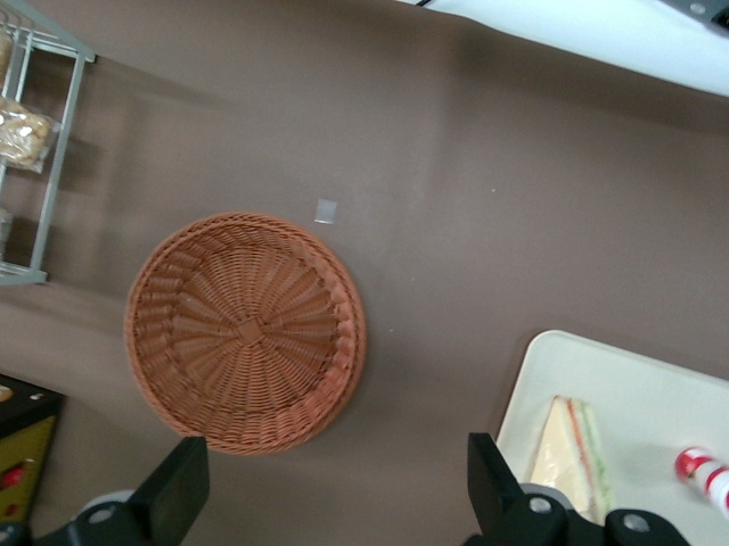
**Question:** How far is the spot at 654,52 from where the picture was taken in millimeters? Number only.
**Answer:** 546

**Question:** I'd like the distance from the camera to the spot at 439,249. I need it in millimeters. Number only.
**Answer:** 571

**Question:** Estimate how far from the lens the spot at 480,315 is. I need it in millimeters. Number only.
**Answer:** 571

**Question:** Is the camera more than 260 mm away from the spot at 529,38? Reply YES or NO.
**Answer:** YES

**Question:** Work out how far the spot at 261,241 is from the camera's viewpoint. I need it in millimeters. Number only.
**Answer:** 559

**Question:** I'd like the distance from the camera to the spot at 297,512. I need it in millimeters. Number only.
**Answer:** 590

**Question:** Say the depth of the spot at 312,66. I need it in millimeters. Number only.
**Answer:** 570

